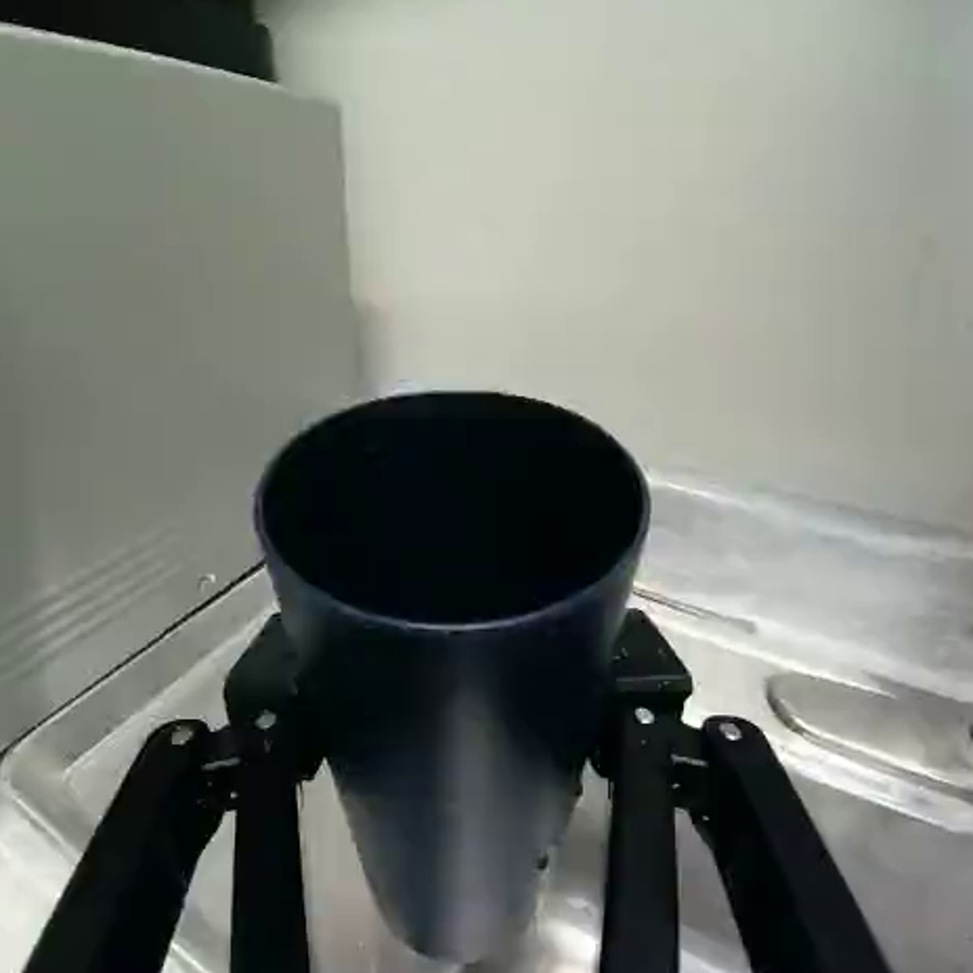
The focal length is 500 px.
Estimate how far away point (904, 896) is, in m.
0.242
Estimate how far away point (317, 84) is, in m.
0.389
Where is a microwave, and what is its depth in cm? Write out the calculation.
Pixel: (32, 397)
Opposite edges: (62, 36), (62, 701)
Apparent span = 701 - 36 = 665 px
Actual span ≈ 30.1 cm
Depth = focal length · actual span / apparent span = 500 · 30.1 / 665 = 22.6 cm
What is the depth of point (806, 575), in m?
0.359
